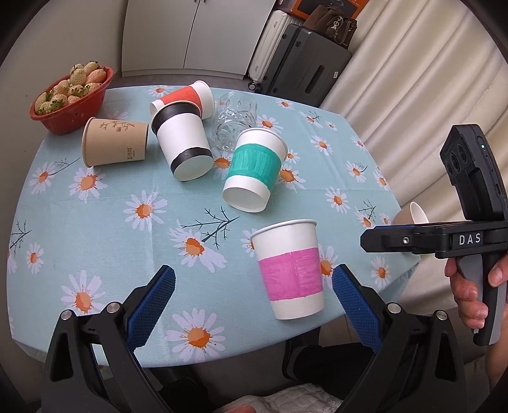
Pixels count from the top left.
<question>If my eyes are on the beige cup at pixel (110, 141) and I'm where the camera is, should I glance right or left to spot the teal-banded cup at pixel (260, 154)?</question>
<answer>right</answer>
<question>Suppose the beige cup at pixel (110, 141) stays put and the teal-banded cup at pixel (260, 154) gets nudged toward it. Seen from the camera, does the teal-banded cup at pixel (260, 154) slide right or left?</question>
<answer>left</answer>
